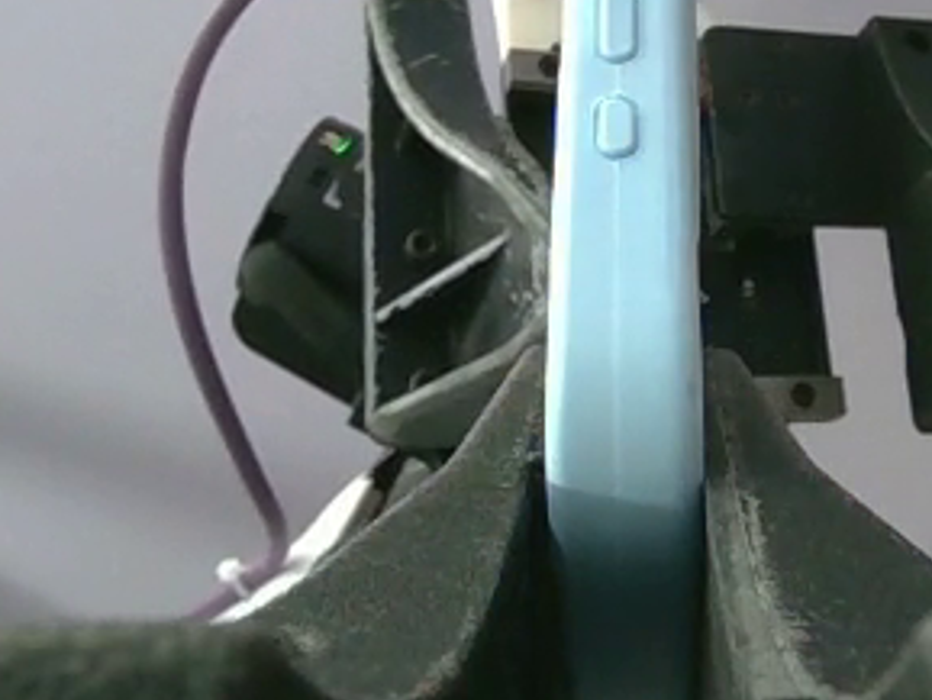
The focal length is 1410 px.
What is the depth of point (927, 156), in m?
0.306
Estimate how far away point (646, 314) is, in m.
0.110
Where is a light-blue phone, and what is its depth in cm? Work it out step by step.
Location: (627, 404)
Edges: (553, 191), (698, 191)
Span in pixels = 698 - 553 = 145 px
Real span ~ 1.2 cm
Distance from the camera = focal length * real span / span in pixels = 1410 * 1.2 / 145 = 11.7 cm
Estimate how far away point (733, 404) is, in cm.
12.4
